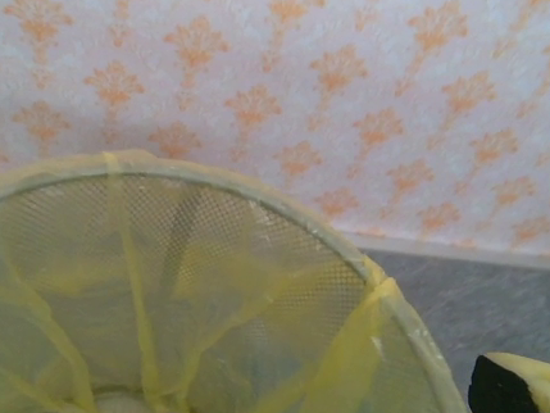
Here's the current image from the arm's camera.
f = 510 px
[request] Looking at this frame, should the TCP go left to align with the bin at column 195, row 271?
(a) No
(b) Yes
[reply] (b) Yes
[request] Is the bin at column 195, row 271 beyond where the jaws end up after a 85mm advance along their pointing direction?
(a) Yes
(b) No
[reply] (a) Yes
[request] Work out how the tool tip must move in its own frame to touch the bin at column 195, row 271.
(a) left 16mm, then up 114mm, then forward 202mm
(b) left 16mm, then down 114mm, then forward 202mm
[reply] (b) left 16mm, then down 114mm, then forward 202mm
